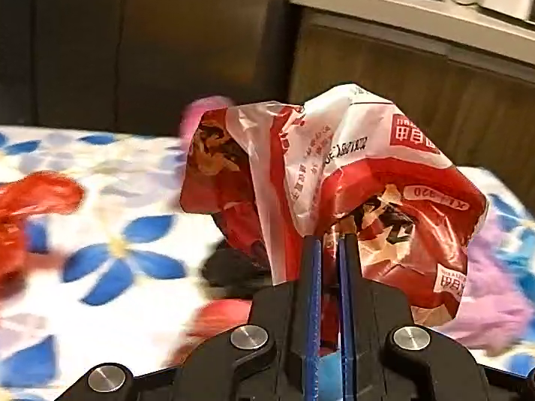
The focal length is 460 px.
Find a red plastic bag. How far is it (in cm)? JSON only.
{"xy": [280, 176], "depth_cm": 12.6}
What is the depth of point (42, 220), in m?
0.31
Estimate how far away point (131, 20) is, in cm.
92.4
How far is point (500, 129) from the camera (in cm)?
91.6
